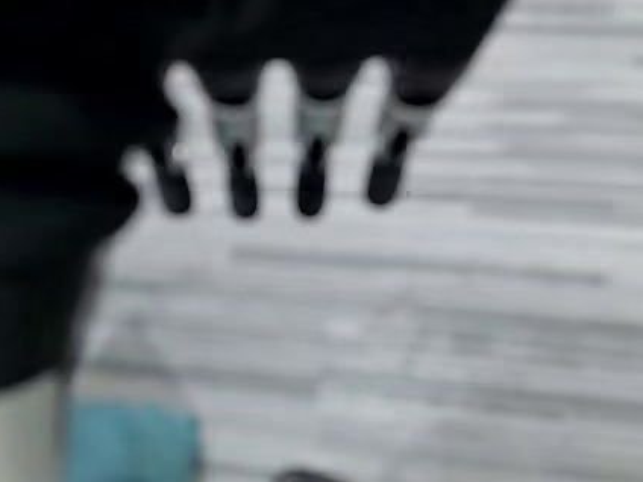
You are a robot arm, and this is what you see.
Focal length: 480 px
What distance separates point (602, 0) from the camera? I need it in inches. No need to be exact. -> 32 inches
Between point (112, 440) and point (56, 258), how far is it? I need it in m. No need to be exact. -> 0.39 meters
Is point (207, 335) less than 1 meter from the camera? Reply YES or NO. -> YES
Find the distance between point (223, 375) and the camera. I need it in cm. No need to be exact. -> 58 centimeters
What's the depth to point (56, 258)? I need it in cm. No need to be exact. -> 7 centimeters
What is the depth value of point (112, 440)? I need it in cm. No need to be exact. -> 39 centimeters
